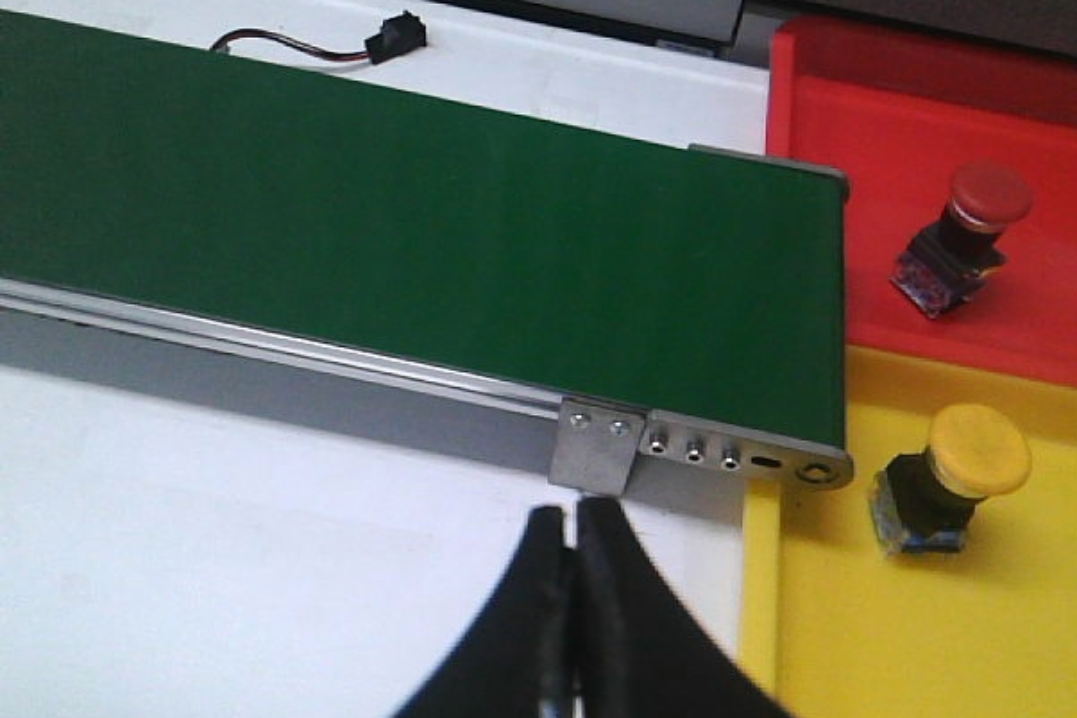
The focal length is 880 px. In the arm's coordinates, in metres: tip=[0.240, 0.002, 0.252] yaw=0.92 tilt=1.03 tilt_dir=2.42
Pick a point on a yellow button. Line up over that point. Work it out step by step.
Yellow button: at (975, 448)
Where the gripper would land: below the image
Offset right in the image ~ 0.164 m
Offset up in the image ~ 0.121 m
Image right, in the arm's axes = (cos(yaw), sin(yaw)) = (cos(0.92), sin(0.92)) = (0.606, 0.796)
Image up, in the arm's axes = (-sin(yaw), cos(yaw)) = (-0.796, 0.606)
Move = offset right * image right + offset up * image up = 0.164 * (0.606, 0.796) + 0.121 * (-0.796, 0.606) = (0.003, 0.204) m
Target = tip + move = (0.240, 0.002) + (0.003, 0.204) = (0.243, 0.206) m
Length of the move = sqrt(0.003**2 + 0.204**2) = 0.204 m
Lined up to begin with (within 0.02 m)? 0.204 >= 0.02, so no
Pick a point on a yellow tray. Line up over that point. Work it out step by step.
Yellow tray: at (965, 693)
Where the gripper would land: below the image
Offset right in the image ~ 0.174 m
Offset up in the image ~ 0.054 m
Image right, in the arm's axes = (cos(yaw), sin(yaw)) = (cos(0.92), sin(0.92)) = (0.606, 0.796)
Image up, in the arm's axes = (-sin(yaw), cos(yaw)) = (-0.796, 0.606)
Move = offset right * image right + offset up * image up = 0.174 * (0.606, 0.796) + 0.054 * (-0.796, 0.606) = (0.062, 0.171) m
Target = tip + move = (0.240, 0.002) + (0.062, 0.171) = (0.302, 0.173) m
Length of the move = sqrt(0.062**2 + 0.171**2) = 0.182 m
Lined up to begin with (within 0.02 m)? 0.182 >= 0.02, so no
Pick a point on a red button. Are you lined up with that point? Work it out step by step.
Red button: at (983, 201)
Where the gripper would land: below the image
Offset right in the image ~ 0.204 m
Offset up in the image ~ 0.248 m
Image right, in the arm's axes = (cos(yaw), sin(yaw)) = (cos(0.92), sin(0.92)) = (0.606, 0.796)
Image up, in the arm's axes = (-sin(yaw), cos(yaw)) = (-0.796, 0.606)
Move = offset right * image right + offset up * image up = 0.204 * (0.606, 0.796) + 0.248 * (-0.796, 0.606) = (-0.074, 0.313) m
Target = tip + move = (0.240, 0.002) + (-0.074, 0.313) = (0.166, 0.315) m
Length of the move = sqrt((-0.074)**2 + 0.313**2) = 0.322 m
Lined up (within 0.02 m)? 0.322 >= 0.02, so no
